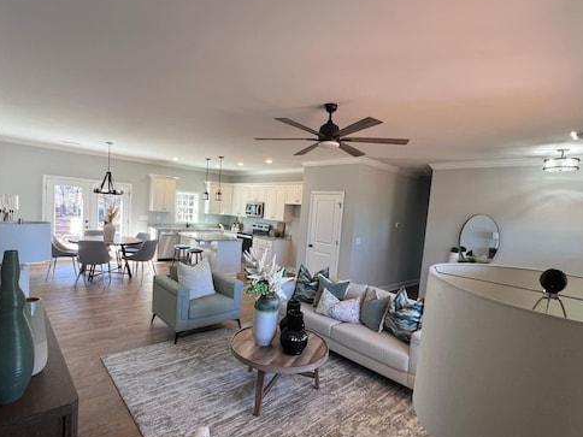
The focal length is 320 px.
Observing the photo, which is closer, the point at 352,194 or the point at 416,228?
the point at 352,194

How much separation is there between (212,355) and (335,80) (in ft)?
9.47

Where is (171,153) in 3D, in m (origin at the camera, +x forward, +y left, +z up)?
(6.89, 2.60, 1.38)

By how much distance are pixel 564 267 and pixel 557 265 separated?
0.09 m

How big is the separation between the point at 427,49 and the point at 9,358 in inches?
100

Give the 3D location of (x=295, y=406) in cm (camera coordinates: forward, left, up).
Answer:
(258, -3, -157)

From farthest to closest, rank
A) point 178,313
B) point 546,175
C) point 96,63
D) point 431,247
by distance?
1. point 431,247
2. point 546,175
3. point 178,313
4. point 96,63

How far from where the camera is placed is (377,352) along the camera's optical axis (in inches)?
117

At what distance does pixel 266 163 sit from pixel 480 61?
5579mm

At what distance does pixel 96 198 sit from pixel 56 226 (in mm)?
1056

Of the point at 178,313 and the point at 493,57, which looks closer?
the point at 493,57

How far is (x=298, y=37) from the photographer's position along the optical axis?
6.58ft

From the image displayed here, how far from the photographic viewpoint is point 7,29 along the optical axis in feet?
6.92

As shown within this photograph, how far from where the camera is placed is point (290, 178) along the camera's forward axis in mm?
8702

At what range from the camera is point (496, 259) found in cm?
522

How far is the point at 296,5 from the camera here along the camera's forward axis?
1.70 m

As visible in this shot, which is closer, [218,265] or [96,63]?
[96,63]

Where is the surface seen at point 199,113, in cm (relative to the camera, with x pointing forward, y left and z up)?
(370, 107, 119)

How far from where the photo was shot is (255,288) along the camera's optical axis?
2739mm

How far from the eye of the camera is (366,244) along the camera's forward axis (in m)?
6.33

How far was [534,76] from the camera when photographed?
2.31 meters

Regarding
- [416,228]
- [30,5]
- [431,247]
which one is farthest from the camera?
[416,228]

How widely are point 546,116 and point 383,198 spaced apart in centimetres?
354
